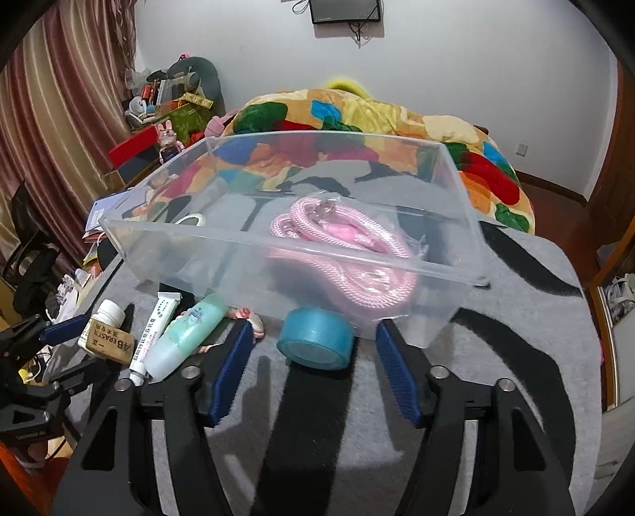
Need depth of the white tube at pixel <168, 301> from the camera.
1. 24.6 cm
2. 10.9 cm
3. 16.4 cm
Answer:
3
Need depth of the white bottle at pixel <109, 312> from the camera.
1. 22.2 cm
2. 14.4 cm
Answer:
2
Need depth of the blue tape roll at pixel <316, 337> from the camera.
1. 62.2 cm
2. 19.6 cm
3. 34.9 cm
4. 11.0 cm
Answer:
4
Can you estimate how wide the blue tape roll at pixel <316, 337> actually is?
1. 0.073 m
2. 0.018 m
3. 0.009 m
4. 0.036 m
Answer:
4
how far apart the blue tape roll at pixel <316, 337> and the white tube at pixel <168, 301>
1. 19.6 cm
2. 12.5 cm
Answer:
2
